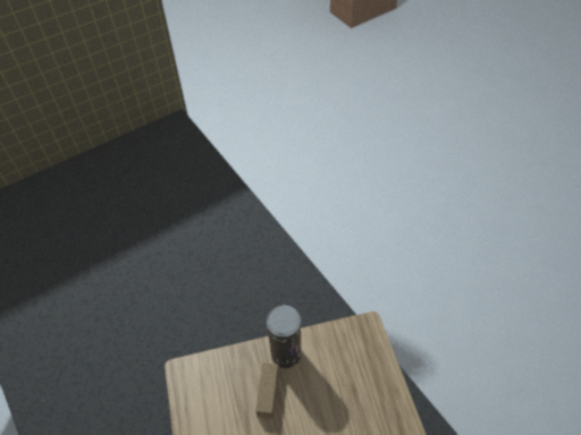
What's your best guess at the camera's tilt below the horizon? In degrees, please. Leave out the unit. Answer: 53
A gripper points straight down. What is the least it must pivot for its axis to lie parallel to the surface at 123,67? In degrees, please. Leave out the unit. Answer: 0
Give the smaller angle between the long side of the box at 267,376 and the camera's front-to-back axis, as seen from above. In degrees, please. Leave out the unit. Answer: 8
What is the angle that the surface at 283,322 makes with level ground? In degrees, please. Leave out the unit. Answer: 0
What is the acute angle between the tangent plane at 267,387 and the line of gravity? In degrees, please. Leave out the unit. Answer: 90
